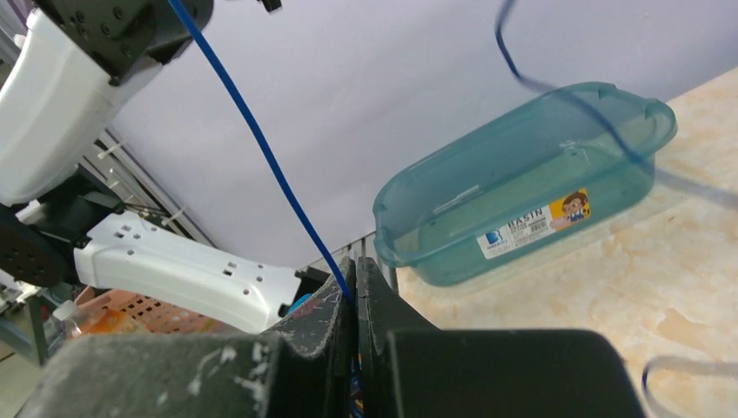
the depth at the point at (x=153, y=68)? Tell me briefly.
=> 25.2 cm, roughly.
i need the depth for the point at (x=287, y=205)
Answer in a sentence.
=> That's 67.0 cm.
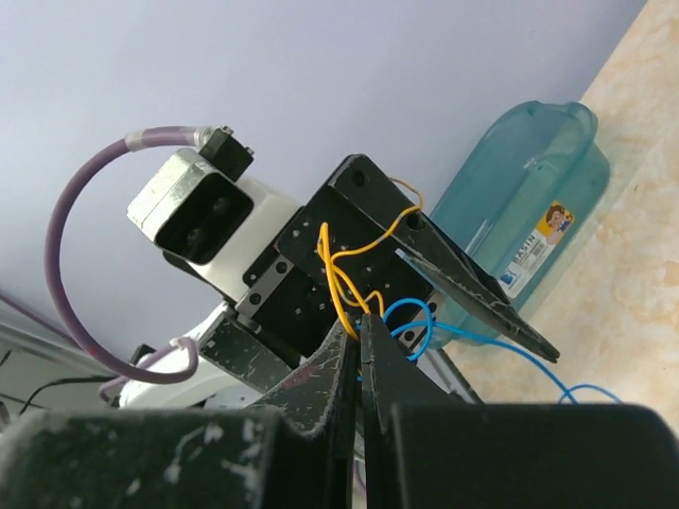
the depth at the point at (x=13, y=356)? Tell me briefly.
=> 69.7 cm, roughly.
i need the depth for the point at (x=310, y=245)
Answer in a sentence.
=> That's 22.3 cm.
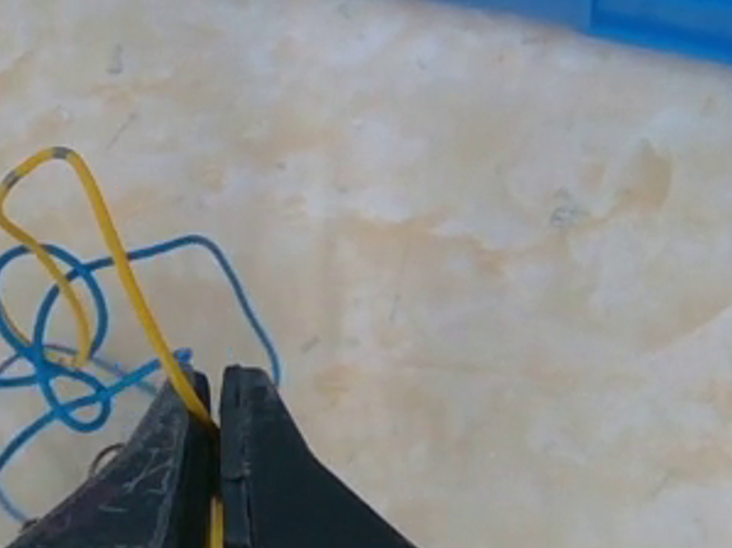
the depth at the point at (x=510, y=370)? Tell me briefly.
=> 32.6 cm, roughly.
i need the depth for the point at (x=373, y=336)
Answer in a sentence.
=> That's 33.1 cm.
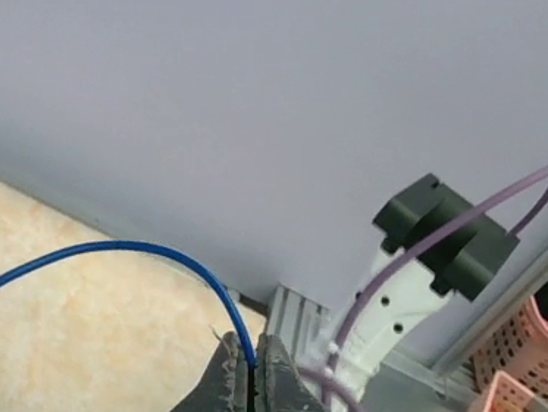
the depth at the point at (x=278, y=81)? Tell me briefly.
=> 84.7 cm, roughly.
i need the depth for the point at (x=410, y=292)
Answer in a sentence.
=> That's 45.7 cm.
